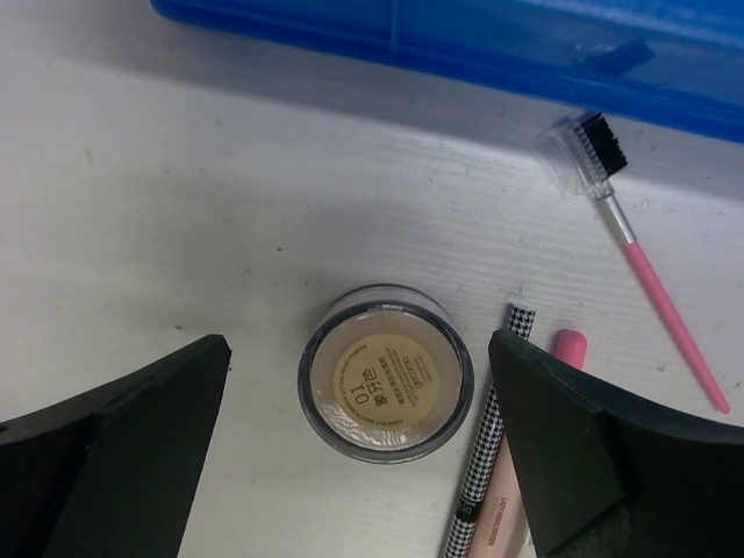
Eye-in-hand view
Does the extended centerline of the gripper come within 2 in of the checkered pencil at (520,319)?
no

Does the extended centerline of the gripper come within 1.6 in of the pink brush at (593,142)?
no

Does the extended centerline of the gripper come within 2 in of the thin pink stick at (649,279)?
no

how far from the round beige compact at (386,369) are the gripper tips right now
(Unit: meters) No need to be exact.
Around 0.02 m, I'd say.

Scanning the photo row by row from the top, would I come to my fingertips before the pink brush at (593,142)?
No.

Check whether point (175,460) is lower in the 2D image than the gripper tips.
Yes.

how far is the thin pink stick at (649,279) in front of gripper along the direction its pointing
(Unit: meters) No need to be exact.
It's 0.03 m.

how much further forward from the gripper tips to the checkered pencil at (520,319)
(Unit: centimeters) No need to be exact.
I'd say 2 cm.

